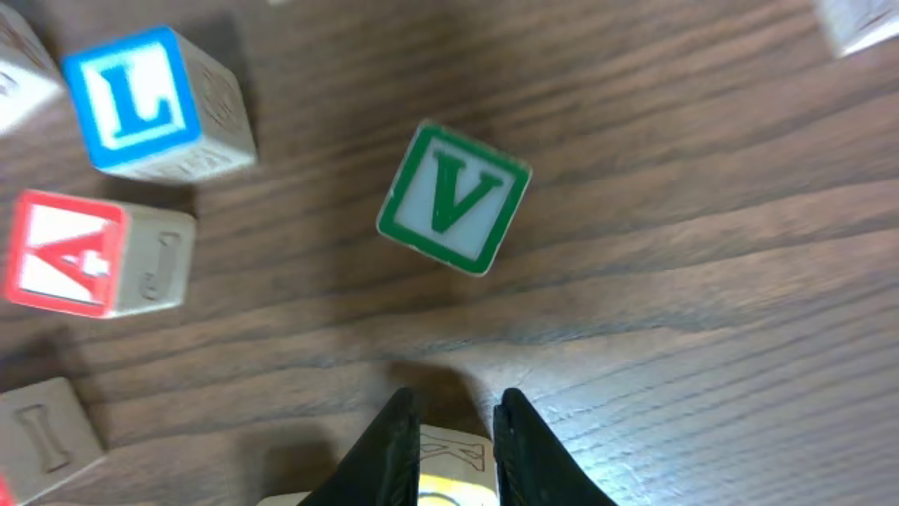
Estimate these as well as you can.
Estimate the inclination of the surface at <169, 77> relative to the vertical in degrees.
89 deg

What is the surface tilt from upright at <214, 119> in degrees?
1 deg

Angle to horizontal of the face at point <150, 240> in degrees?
90 deg

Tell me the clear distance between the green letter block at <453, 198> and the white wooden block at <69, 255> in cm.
6.3 cm

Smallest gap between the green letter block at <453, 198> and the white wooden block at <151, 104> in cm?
4.8 cm

